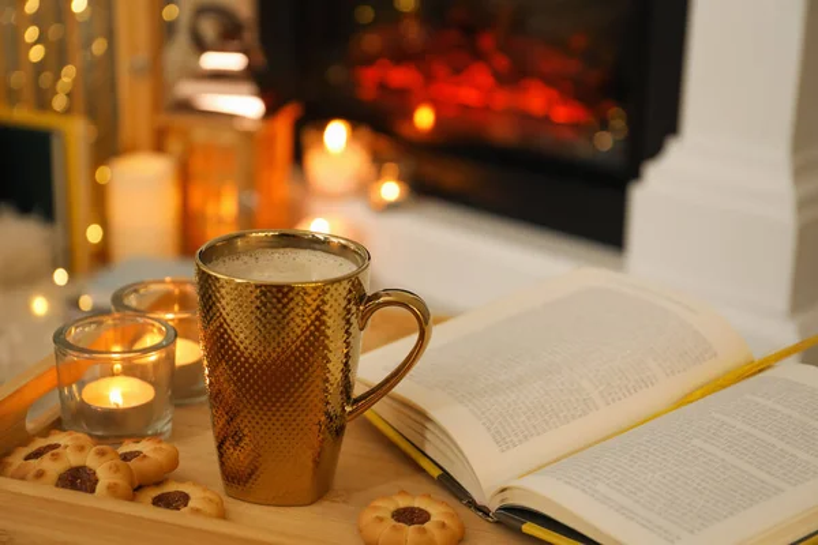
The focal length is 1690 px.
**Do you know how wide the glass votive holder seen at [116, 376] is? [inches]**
Roughly 2.4 inches.

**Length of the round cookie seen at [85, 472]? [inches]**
I make the round cookie seen at [85, 472] about 1.8 inches.

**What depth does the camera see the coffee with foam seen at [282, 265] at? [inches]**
It's 31.0 inches away.

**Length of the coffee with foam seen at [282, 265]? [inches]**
Around 2.7 inches, longest side.

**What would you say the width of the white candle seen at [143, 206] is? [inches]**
3.0 inches

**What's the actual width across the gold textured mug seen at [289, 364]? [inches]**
My estimate is 4.8 inches.

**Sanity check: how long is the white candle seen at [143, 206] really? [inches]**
My estimate is 4.2 inches.

